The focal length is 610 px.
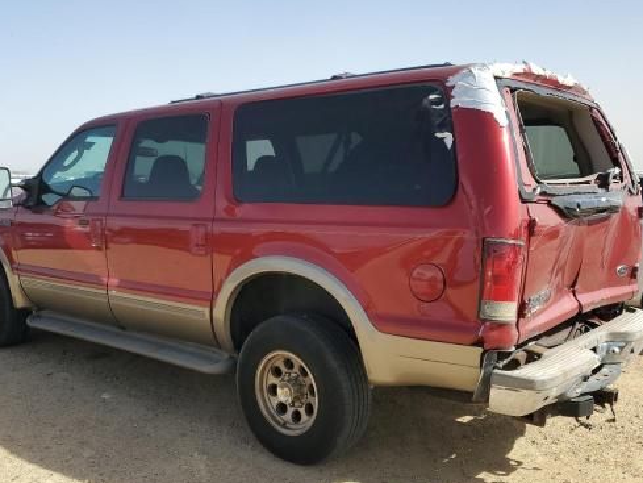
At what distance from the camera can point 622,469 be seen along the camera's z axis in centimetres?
335

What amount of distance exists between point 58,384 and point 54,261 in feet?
3.13

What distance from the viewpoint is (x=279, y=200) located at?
3358 mm

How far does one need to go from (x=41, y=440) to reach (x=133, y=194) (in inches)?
66.2

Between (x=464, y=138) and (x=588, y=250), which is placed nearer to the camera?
(x=464, y=138)

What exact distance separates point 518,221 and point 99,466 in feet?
8.35

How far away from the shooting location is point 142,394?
438cm

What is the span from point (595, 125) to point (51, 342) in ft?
15.9

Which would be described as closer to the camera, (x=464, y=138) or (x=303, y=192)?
(x=464, y=138)

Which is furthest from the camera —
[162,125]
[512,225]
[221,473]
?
[162,125]

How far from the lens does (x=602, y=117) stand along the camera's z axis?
13.0ft

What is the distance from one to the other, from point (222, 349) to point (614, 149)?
2788 mm

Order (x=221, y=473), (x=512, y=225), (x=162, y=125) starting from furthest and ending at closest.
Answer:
(x=162, y=125), (x=221, y=473), (x=512, y=225)

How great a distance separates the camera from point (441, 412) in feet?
13.5

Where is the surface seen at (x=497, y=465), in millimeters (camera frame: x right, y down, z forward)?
(992, 1259, 3397)

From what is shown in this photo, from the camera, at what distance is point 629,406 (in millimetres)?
4275

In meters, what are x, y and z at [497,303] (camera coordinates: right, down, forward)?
(0.76, 0.27, 2.63)

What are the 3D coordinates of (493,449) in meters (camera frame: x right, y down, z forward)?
(1.02, 1.23, 3.59)

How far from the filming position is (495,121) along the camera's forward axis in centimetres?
273

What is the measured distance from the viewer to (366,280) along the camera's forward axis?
2.96m

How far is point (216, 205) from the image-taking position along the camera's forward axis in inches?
143

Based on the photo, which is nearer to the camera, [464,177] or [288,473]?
[464,177]

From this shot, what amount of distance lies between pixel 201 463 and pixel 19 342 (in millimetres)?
2996
